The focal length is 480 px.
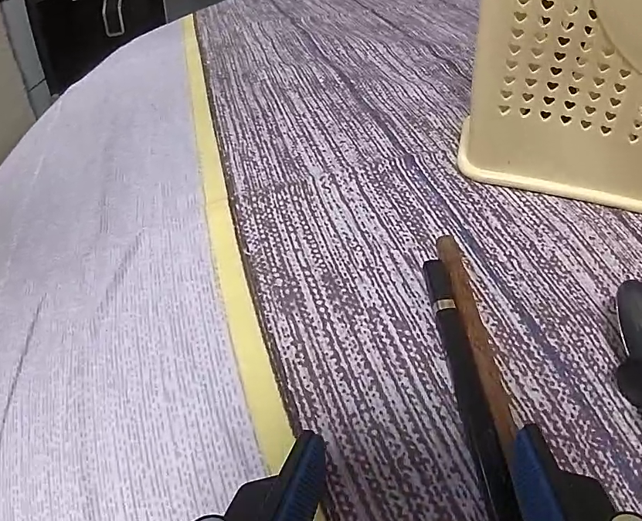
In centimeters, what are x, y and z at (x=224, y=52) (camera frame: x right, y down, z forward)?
(-8.1, -16.3, 34.3)

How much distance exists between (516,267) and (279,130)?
148mm

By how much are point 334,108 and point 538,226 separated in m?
0.137

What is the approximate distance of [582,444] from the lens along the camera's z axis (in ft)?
0.378

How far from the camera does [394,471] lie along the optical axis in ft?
0.391

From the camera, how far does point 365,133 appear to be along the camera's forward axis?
240 mm

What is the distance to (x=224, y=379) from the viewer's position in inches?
5.78

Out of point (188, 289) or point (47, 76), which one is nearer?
point (188, 289)

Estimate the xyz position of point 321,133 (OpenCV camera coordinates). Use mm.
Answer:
(-2, -66, 243)

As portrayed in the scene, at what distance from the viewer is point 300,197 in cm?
20.6

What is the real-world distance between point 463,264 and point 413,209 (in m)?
0.036

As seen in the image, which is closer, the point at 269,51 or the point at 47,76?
the point at 269,51

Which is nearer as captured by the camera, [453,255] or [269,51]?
[453,255]

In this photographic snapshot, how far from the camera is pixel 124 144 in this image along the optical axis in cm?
26.2

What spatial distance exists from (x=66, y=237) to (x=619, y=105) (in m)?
0.253

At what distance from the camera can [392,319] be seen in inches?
6.10

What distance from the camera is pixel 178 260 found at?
0.187 meters
